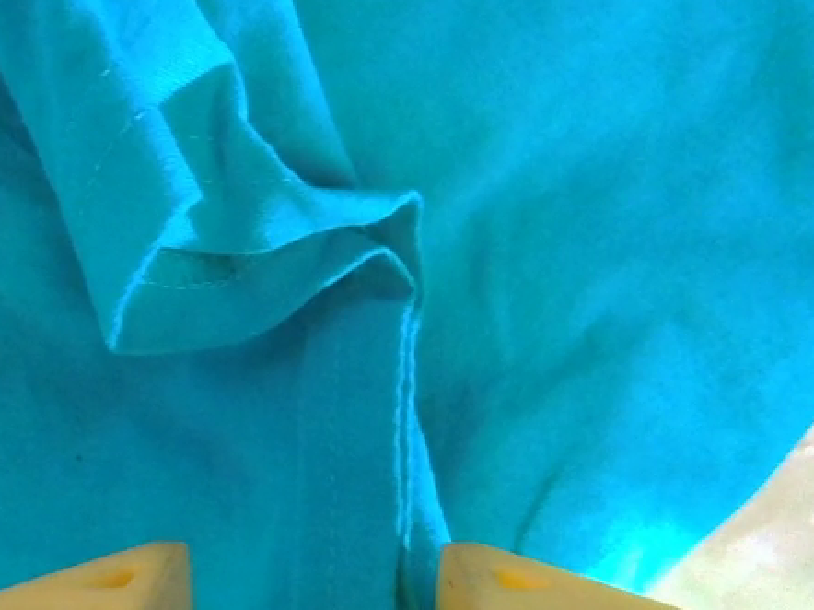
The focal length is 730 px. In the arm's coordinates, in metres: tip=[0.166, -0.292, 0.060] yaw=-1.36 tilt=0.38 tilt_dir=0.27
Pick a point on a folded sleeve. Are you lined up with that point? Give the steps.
Folded sleeve: at (212, 216)
Going straight down, the gripper lands at: (312, 533)
Gap right in the image ≈ -0.016 m
Gap up in the image ≈ 0.040 m
Image right, in the arm's axes = (cos(yaw), sin(yaw)) = (cos(-1.36), sin(-1.36)) = (0.209, -0.978)
Image up, in the arm's axes = (-sin(yaw), cos(yaw)) = (0.978, 0.209)
Move = gap right × image right + gap up × image up = -0.016 × (0.209, -0.978) + 0.040 × (0.978, 0.209) = (0.036, 0.024) m
Goal = tip + move = (0.166, -0.292) + (0.036, 0.024) = (0.202, -0.268) m
Distance to move = √(0.036² + 0.024²) = 0.043 m
Lined up (within 0.02 m)? 0.043 ≥ 0.02, so no
